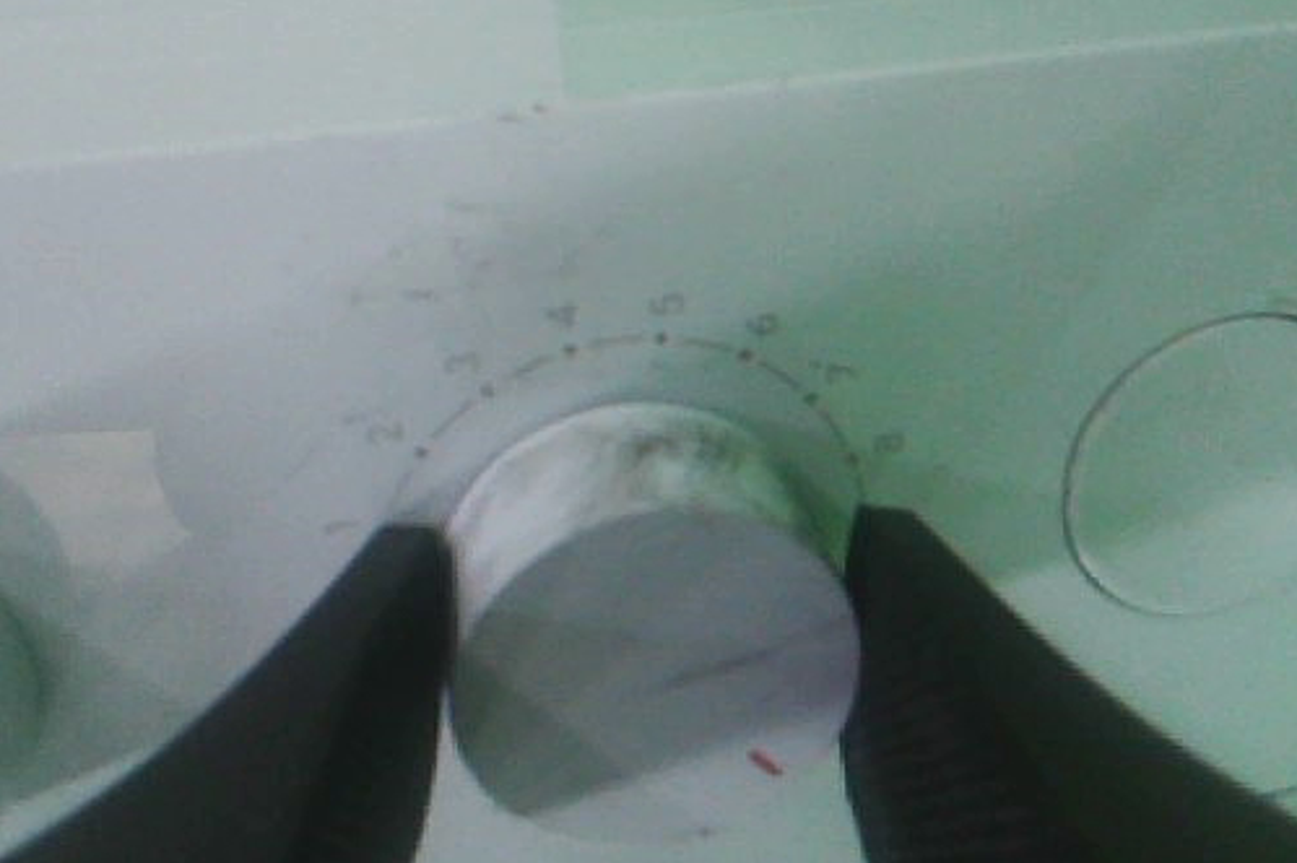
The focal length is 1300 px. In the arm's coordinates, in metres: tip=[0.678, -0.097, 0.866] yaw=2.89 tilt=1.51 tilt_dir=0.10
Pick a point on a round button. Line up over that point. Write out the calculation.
Round button: pixel (1220, 458)
Where the gripper would land: (623, 617)
Gap right in the picture: about -0.014 m (as if seen from straight overhead; perspective puts the point's pixel right of the landing spot)
Gap up in the picture: about 0.002 m
Picture right, in the arm's axes = (cos(yaw), sin(yaw)) = (cos(2.89), sin(2.89)) = (-0.969, 0.249)
Picture up, in the arm's axes = (-sin(yaw), cos(yaw)) = (-0.249, -0.969)
Move = gap right * picture right + gap up * picture up = -0.014 * (-0.969, 0.249) + 0.002 * (-0.249, -0.969) = (0.013, -0.005) m
Goal = tip + move = (0.678, -0.097) + (0.013, -0.005) = (0.691, -0.102) m
Length of the move = sqrt(0.013^2 + (-0.005)^2) = 0.014 m
Lined up before moving (within 0.02 m)? 0.014 < 0.02, so yes
